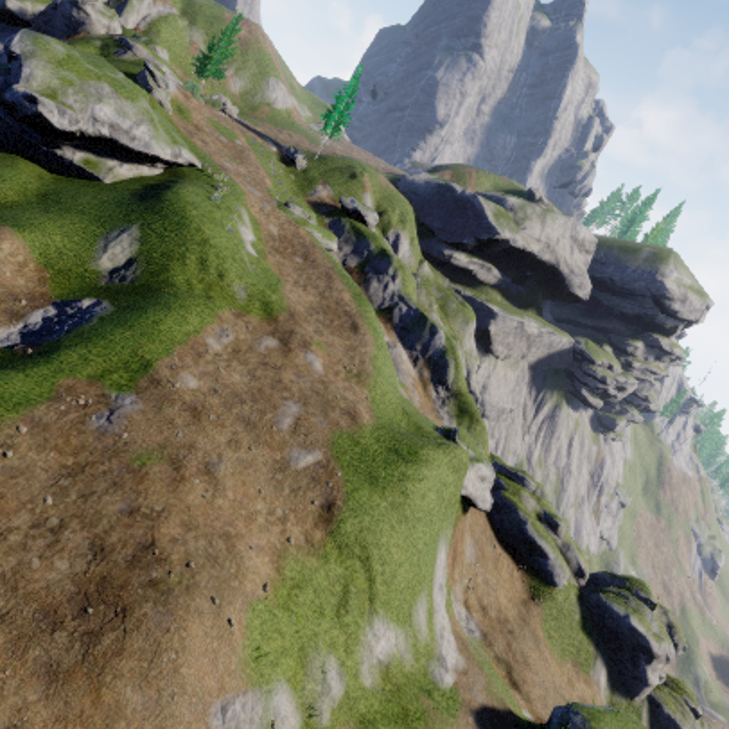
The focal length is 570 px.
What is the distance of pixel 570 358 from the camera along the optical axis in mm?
80398

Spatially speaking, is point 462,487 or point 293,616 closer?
point 293,616

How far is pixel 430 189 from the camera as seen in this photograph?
70.1 metres

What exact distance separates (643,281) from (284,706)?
74875 mm

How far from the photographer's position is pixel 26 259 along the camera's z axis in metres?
27.4

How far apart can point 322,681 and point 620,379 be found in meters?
71.3

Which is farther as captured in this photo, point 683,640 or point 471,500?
point 683,640

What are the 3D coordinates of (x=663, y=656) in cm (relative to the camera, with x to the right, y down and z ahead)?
(1840, 1810, 4025)

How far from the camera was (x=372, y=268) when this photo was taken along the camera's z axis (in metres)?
51.1

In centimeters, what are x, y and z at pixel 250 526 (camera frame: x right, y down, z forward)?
(-420, 579, 2082)

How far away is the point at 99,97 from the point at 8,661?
108 feet

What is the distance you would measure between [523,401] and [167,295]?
2331 inches

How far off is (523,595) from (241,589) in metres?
25.8

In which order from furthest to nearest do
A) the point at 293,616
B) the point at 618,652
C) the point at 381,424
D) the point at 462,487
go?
the point at 618,652
the point at 462,487
the point at 381,424
the point at 293,616

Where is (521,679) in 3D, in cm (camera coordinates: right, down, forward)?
(788, 1618, 3236)

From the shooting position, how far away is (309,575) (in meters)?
21.6

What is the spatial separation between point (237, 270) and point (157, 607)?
21099 mm

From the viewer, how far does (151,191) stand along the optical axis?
112 feet

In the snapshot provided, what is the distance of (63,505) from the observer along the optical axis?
56.7 feet

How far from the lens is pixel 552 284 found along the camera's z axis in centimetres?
7523

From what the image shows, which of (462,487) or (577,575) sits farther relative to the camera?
(577,575)

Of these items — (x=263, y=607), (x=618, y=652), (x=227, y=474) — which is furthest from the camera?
(x=618, y=652)

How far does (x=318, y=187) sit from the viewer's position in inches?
2295
